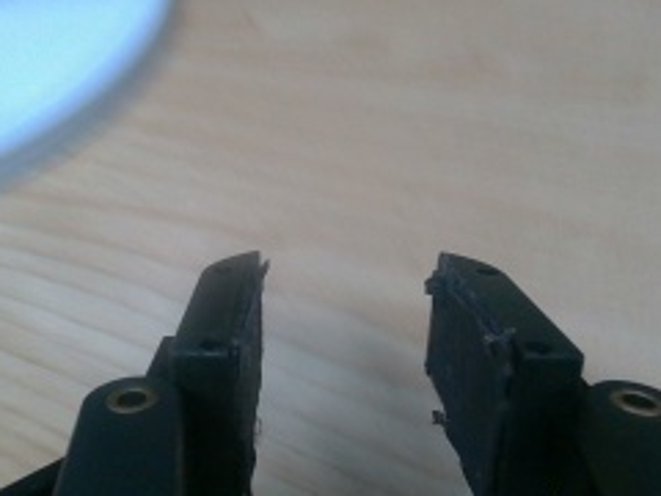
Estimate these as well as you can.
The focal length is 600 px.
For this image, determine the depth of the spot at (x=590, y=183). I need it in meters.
0.179
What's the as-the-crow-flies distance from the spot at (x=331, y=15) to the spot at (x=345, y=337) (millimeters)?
145
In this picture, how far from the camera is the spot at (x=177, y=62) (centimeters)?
22.1
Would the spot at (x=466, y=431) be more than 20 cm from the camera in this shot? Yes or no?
no
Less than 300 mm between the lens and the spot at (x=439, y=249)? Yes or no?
yes
